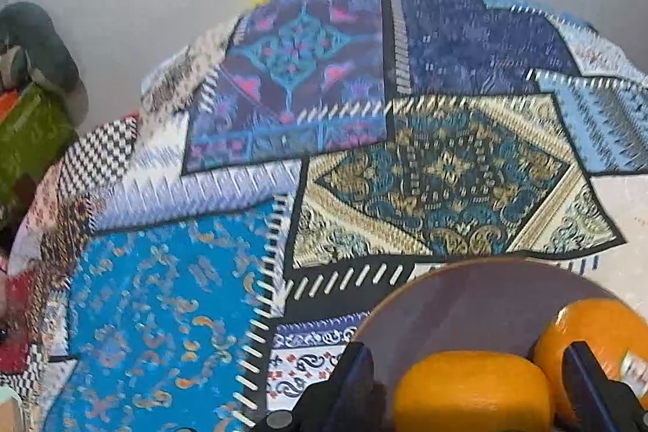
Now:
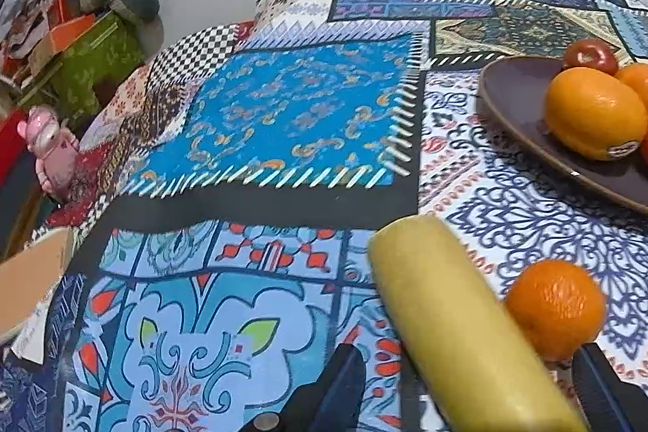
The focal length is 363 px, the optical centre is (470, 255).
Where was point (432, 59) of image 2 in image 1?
[287, 282]
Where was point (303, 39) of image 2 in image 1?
[156, 210]
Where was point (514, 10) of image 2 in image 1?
[418, 121]
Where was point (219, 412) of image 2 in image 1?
out of view
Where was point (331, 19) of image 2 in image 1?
[185, 170]
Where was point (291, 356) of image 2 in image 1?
out of view
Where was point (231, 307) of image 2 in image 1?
out of view
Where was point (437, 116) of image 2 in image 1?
out of view
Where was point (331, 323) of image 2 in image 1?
out of view
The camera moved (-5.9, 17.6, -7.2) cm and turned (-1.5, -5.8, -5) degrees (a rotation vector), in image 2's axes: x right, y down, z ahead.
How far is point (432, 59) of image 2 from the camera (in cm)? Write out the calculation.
In image 1: (287, 282)
Lens distortion: too large to triangulate
Depth ≈ 28.6 cm
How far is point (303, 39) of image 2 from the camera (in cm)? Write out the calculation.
In image 1: (156, 210)
Lens distortion: too large to triangulate
Depth ≈ 32.6 cm
